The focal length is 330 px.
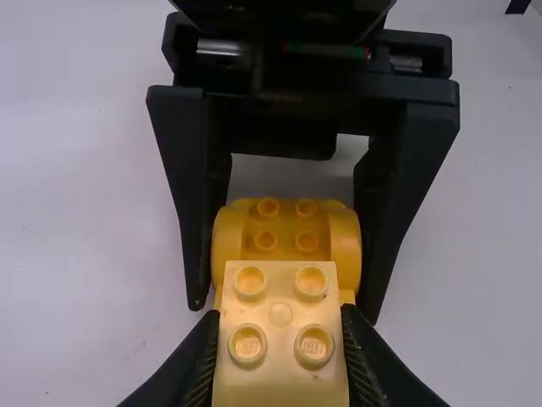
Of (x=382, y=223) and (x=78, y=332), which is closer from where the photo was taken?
(x=382, y=223)

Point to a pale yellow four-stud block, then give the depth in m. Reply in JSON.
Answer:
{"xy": [281, 381], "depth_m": 0.078}

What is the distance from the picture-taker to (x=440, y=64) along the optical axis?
11.2 centimetres

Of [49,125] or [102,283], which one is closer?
[102,283]

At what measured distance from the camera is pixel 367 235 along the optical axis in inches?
4.88

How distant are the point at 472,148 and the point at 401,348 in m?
0.129

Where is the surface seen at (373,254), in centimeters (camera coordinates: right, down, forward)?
(3.3, 1.7, 11.5)

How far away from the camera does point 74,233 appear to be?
6.36 inches

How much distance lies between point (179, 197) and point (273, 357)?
0.195 feet

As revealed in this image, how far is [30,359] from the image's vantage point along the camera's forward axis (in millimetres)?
128

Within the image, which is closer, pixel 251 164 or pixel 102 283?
pixel 102 283

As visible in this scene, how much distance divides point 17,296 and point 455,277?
0.193 meters

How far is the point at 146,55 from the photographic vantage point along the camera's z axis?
257mm

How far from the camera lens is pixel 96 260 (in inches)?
6.00

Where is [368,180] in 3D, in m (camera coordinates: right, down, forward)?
(0.037, -0.011, 0.135)

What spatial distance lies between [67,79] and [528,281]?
0.309 metres

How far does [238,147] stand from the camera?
0.468 ft

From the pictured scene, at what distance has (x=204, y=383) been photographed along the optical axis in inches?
2.71
